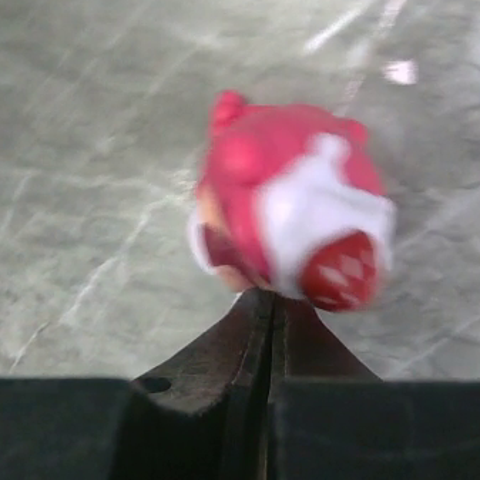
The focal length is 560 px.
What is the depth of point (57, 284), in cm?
15.8
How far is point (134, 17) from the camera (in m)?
0.135
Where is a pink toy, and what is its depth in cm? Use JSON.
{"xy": [292, 218], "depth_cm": 10.5}
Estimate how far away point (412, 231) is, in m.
0.145
